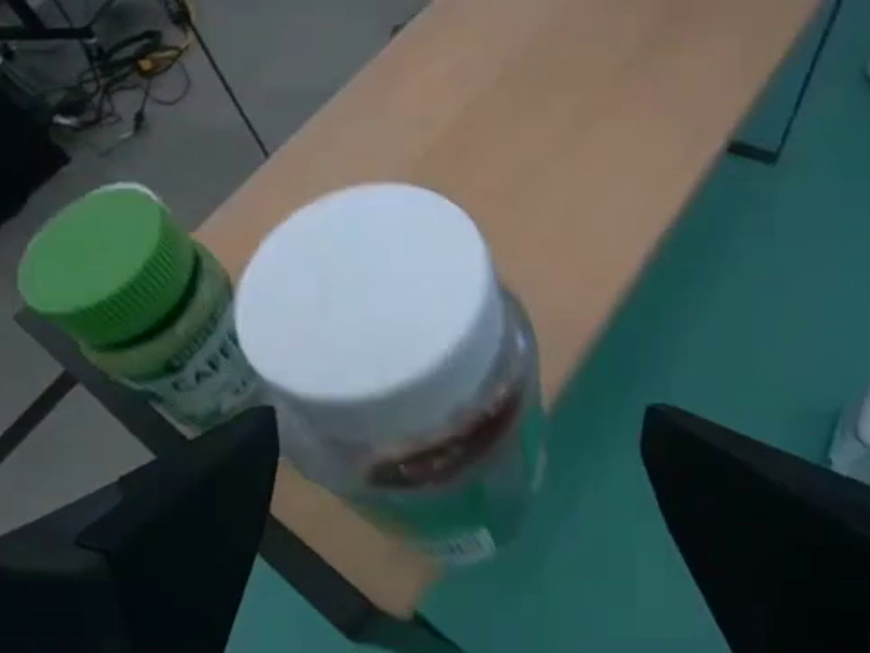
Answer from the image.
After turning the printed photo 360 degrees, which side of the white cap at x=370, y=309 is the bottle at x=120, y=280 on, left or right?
left

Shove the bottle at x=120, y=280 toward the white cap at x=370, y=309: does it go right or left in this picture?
right

